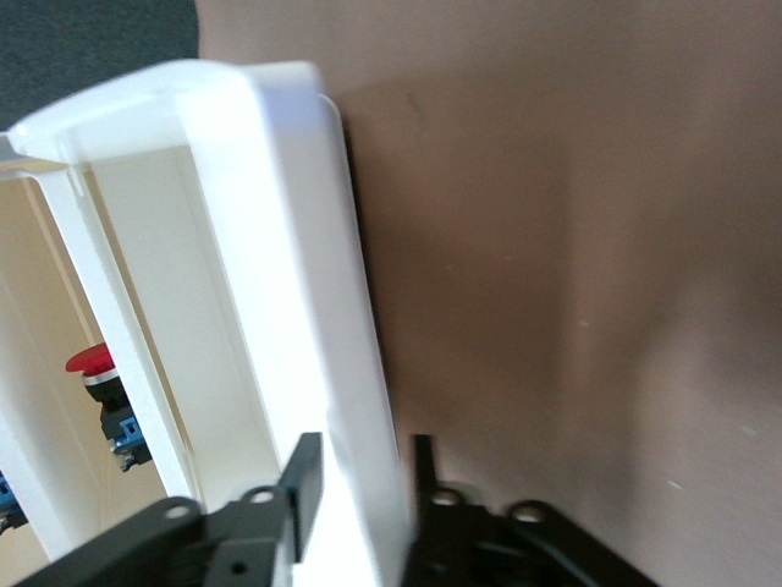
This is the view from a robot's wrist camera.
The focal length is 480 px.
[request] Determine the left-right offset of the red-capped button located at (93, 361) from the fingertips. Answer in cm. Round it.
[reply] Left: 17 centimeters
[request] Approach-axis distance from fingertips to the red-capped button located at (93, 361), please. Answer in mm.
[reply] 119 millimeters
